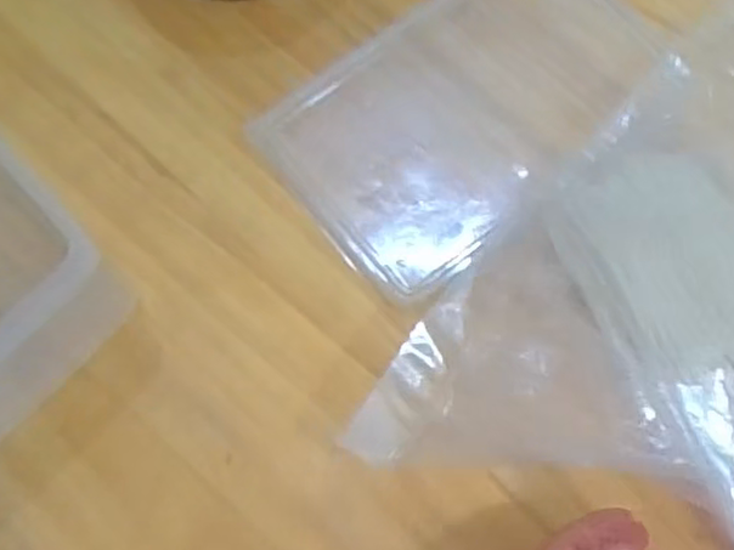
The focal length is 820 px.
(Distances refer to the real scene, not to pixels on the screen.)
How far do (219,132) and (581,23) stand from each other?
8.48 inches

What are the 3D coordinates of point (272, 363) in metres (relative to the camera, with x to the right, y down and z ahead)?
(-0.045, 0.047, 0.442)

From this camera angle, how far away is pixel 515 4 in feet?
1.562

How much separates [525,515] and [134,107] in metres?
0.318

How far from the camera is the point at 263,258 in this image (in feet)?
1.523

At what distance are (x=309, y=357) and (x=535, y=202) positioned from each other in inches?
5.60

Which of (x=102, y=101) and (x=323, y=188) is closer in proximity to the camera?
(x=323, y=188)

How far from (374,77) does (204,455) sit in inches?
8.88

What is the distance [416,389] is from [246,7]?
0.892ft

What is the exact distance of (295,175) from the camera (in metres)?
0.472

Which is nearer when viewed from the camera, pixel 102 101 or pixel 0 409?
pixel 0 409

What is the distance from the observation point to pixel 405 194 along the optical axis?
0.455 metres

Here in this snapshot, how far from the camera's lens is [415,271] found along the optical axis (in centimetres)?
44.0

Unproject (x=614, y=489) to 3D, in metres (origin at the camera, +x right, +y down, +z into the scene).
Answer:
(0.122, 0.106, 0.384)

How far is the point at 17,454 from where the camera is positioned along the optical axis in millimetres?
452

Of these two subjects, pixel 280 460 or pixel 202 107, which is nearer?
pixel 280 460

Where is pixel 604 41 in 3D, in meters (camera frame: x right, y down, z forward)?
(0.137, -0.133, 0.458)

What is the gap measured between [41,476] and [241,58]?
25.1 cm

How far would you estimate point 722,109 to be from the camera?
0.426m

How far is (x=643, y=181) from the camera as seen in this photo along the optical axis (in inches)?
15.88

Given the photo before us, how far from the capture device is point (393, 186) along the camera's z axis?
0.457 m
